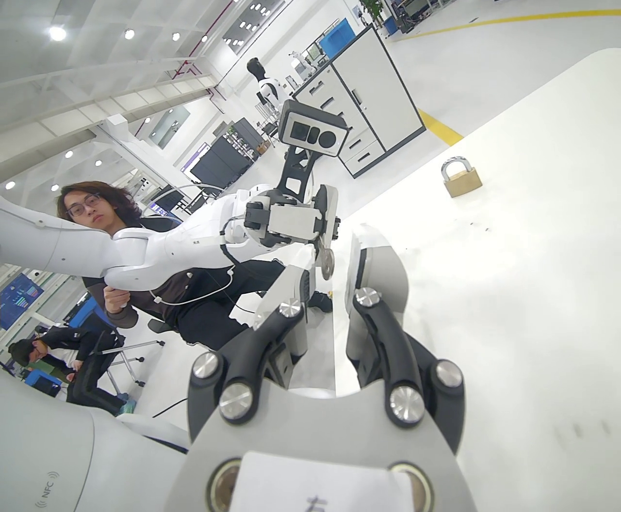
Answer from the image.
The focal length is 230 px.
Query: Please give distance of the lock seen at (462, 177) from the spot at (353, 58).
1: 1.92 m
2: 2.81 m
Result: 1
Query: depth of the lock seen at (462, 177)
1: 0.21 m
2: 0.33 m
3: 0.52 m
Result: 2
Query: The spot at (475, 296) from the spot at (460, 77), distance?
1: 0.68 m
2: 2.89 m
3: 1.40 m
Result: 2
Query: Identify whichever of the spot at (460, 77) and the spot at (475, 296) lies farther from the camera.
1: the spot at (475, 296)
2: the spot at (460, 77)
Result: 2
